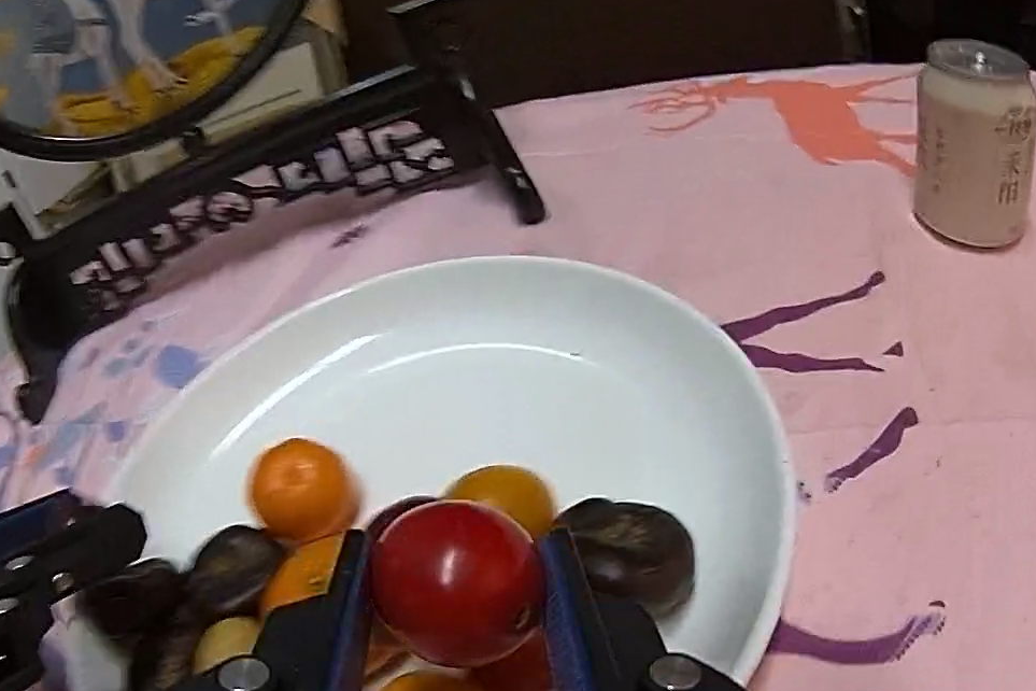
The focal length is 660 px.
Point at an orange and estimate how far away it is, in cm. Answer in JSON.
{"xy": [300, 483], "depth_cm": 22.4}
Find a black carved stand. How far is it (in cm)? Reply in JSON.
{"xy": [408, 128], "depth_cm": 41.9}
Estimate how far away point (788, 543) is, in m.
0.154
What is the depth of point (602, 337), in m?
0.260
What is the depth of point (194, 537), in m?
0.256
